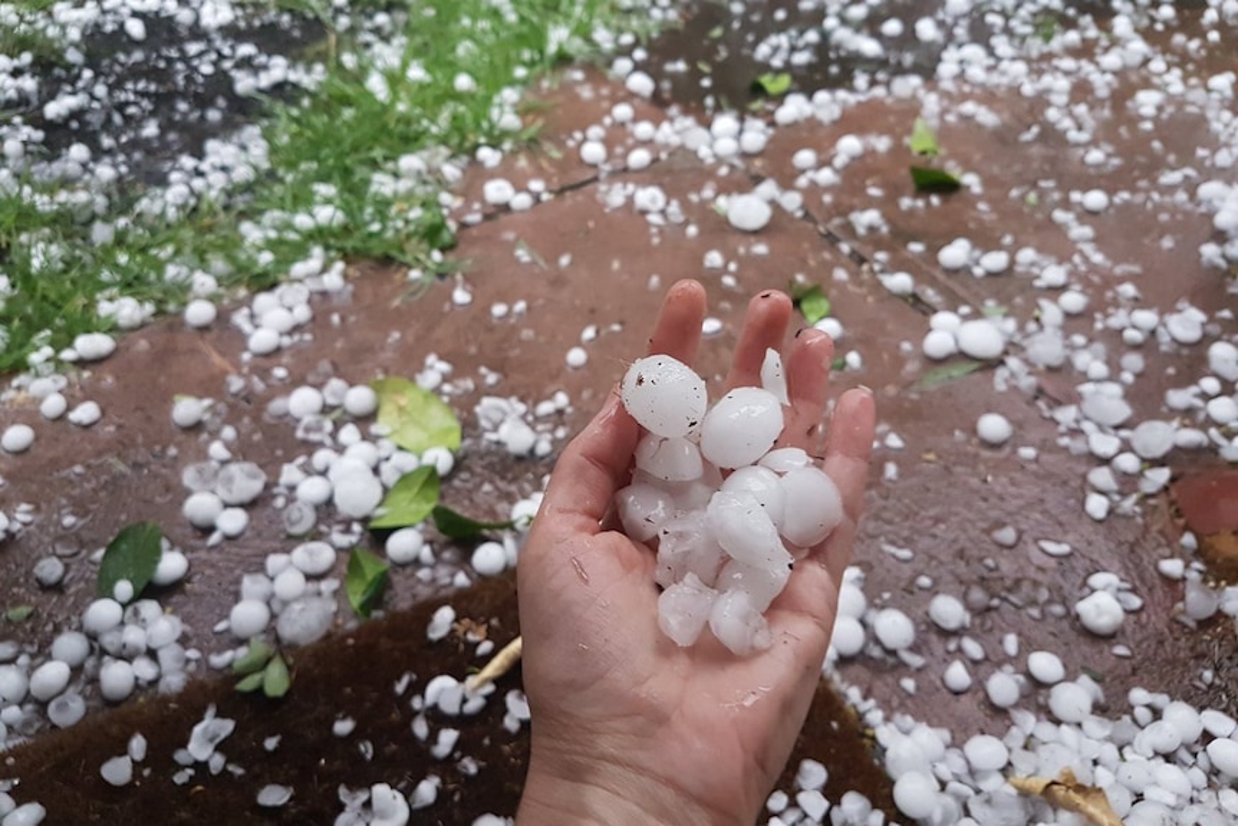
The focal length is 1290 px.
Q: Please work out how wide the white ice ball near (664, 395) is. In metres, please.
A: 0.022 meters
Q: How far would I have to move to get from the white ice ball near (664, 395) to the pile of hailstones near (720, 499) in a straight line, in metres?
A: 0.034 meters
Q: Planning a pinch grasp on the pile of hailstones near (720, 499): how wide is it, in metres?
A: 0.063 meters
